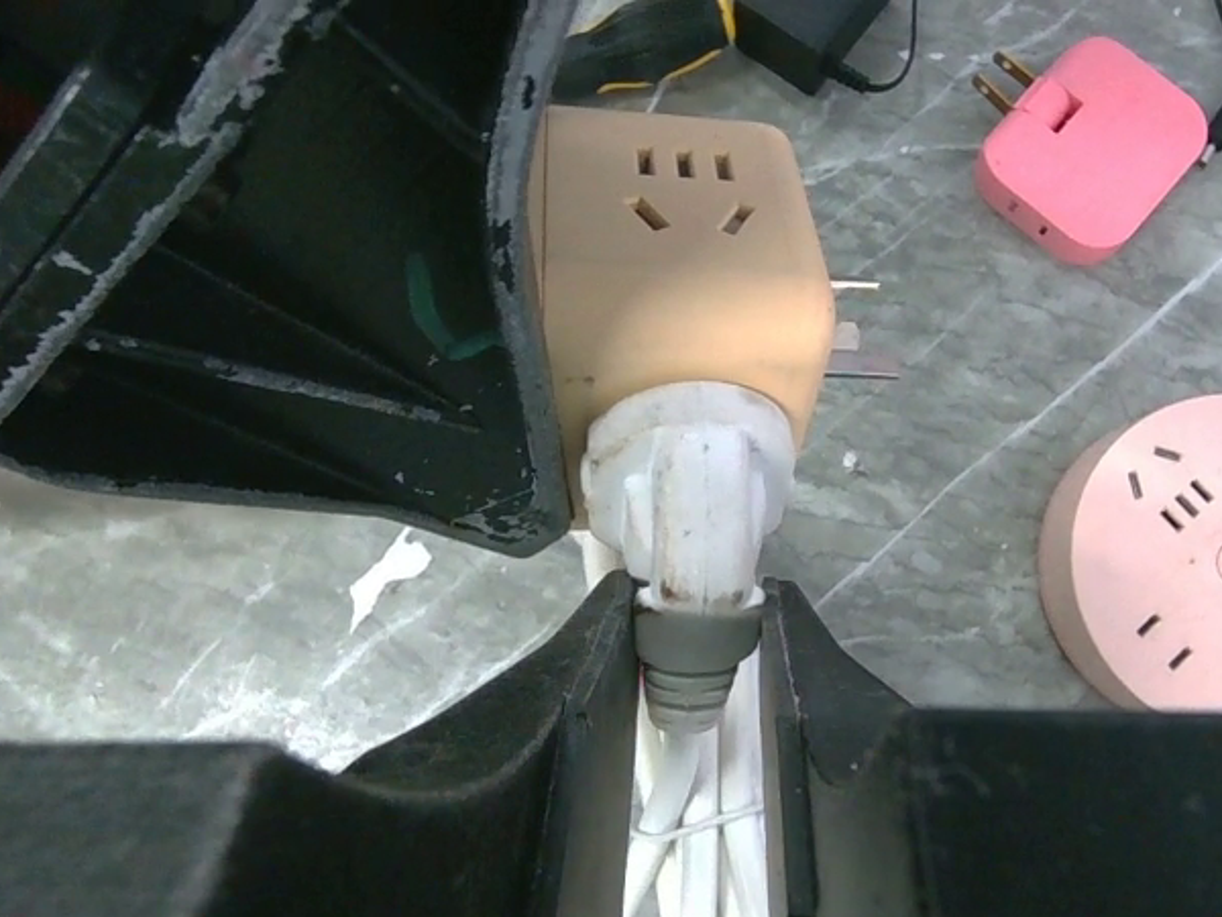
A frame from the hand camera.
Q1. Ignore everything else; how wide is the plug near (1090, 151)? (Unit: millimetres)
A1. 68 millimetres.

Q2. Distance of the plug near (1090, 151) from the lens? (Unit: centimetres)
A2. 28.4 centimetres.

